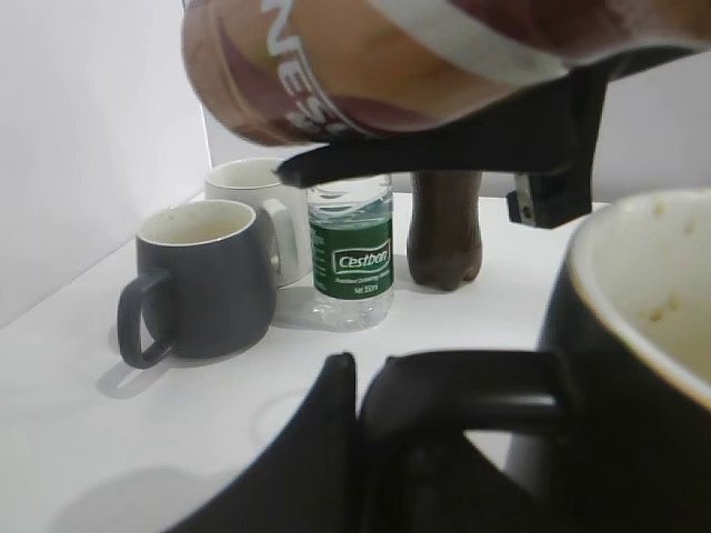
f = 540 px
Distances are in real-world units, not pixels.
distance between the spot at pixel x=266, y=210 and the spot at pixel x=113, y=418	6.7 in
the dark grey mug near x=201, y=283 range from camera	13.2 in
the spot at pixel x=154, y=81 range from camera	22.5 in
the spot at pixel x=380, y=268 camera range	14.7 in
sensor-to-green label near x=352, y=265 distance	14.3 in
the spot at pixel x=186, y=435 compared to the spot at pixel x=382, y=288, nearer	the spot at pixel x=186, y=435
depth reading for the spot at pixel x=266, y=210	16.0 in
